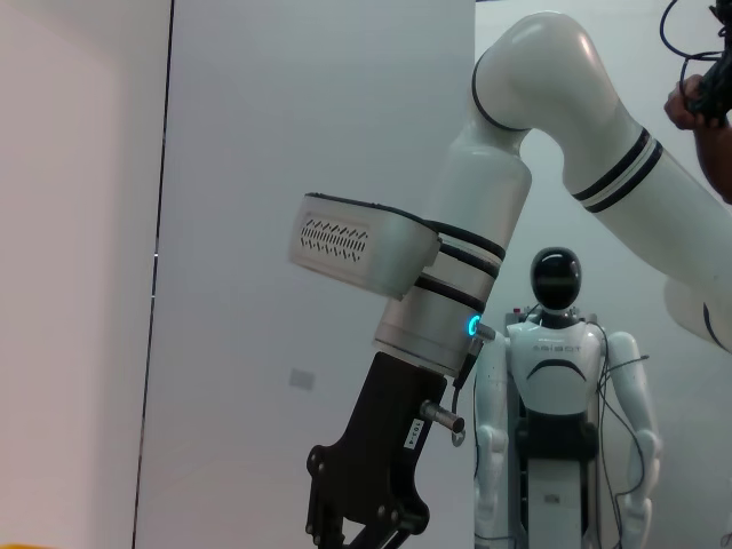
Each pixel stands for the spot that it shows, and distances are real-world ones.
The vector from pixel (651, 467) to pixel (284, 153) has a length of 6 feet.
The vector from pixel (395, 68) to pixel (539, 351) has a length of 5 feet.
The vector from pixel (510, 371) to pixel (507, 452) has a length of 1 foot.
